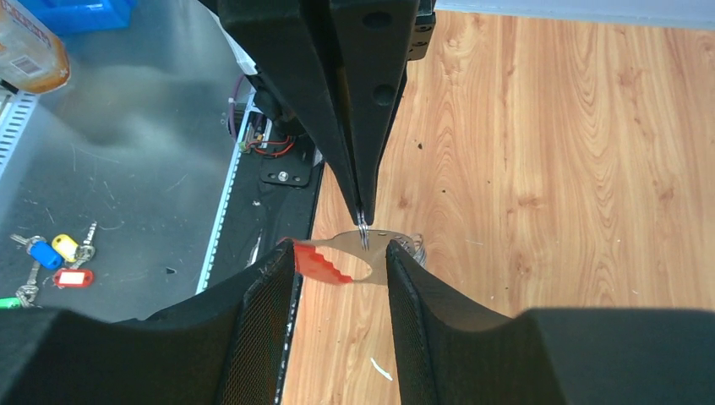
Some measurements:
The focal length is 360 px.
**Question:** Tell me the distance between the camera and point (131,39). In inches, please. A rough figure will do.
**Answer:** Close to 23 inches.

**Question:** How distant is point (464,145) from point (24,142)? In inches, please. A rough figure will do.
**Answer:** Estimated: 26 inches.

**Question:** Judge whether point (21,238) lies more than 8 inches away from the camera.
**Answer:** Yes.

**Question:** Depth estimate for point (335,338), please. In inches, please. A rough figure will do.
**Answer:** Maybe 17 inches.

**Question:** How far is point (464,145) from me, looking through this camera? In inches, please. A rough figure will do.
**Answer:** Point (464,145) sits about 20 inches away.

**Question:** How far does the camera sit from point (147,79)? In inches, please. A rough figure will do.
**Answer:** Close to 22 inches.

**Question:** I'm wondering how far point (21,238) is from point (335,338). In inches, please. A rough figure will do.
**Answer:** approx 18 inches

